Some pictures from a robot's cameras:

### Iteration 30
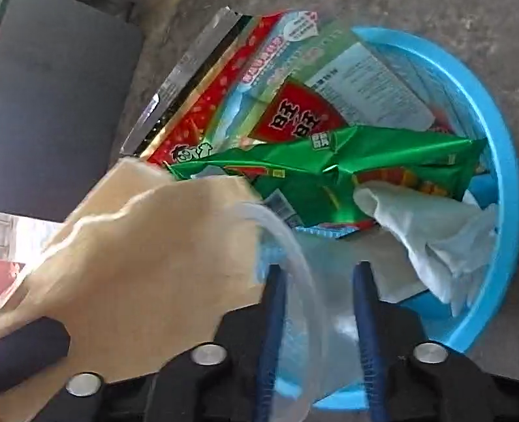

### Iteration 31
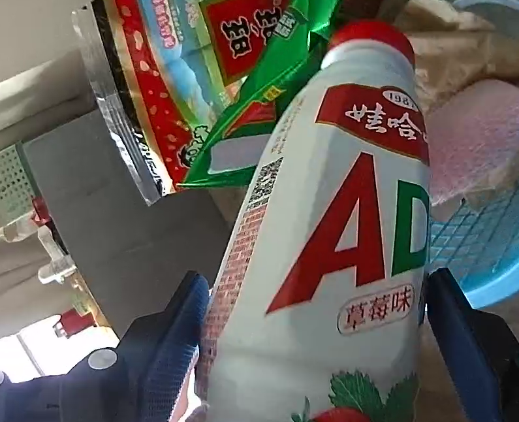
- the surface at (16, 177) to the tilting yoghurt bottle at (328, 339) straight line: 107.7 centimeters
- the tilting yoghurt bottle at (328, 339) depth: 7.8 centimeters
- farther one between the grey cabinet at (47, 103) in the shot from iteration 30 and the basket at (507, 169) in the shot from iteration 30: the grey cabinet
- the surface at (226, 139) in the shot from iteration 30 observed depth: 27.6 centimeters
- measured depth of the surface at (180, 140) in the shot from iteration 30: 27.2 centimeters
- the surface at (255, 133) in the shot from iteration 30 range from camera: 28.1 centimeters
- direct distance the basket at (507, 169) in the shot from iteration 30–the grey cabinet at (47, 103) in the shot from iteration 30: 97.0 centimeters
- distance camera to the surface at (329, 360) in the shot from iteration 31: 7.6 centimeters
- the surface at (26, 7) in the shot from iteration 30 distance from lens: 74.7 centimeters
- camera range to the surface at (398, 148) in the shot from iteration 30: 22.7 centimeters
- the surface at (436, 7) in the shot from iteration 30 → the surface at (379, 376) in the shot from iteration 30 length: 49.3 centimeters
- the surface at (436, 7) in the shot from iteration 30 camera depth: 42.2 centimeters
